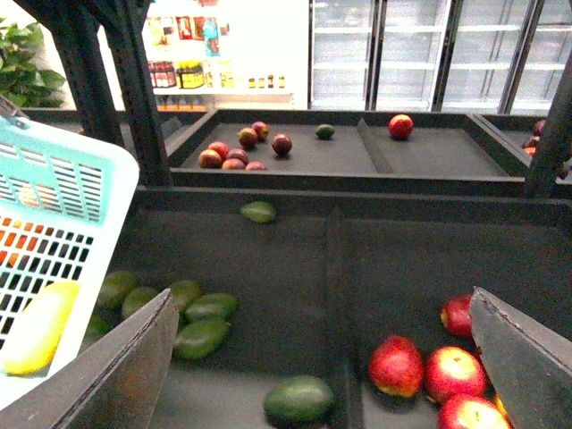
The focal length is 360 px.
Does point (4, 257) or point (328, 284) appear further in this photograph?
point (328, 284)

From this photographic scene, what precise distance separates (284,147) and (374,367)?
2.965 feet

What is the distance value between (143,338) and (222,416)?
1.657 feet

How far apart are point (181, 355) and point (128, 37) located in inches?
26.10

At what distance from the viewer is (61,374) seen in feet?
0.220

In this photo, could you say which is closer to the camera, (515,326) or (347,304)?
(515,326)

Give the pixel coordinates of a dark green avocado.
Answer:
(298,399)

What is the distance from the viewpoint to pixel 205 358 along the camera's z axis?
0.581 meters

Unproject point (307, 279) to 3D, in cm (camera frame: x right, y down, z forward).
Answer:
(4.6, 12.9, 75.7)

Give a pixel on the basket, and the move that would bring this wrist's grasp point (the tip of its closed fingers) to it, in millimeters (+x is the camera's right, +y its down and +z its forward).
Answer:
[80, 206], offset (-290, -40, 386)

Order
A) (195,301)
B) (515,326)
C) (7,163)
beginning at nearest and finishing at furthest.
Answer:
1. (515,326)
2. (7,163)
3. (195,301)

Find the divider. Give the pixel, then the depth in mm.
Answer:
[335, 296], 685 mm

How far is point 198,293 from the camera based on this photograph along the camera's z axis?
2.124 ft

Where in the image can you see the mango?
(41, 326)

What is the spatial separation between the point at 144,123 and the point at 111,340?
88.7cm

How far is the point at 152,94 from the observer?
851mm

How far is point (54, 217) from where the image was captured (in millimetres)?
522

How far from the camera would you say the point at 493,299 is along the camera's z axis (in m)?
0.092

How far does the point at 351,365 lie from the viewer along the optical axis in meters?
0.551

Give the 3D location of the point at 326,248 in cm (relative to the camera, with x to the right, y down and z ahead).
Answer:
(9.3, 6.7, 82.2)

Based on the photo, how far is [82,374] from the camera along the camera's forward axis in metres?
0.067
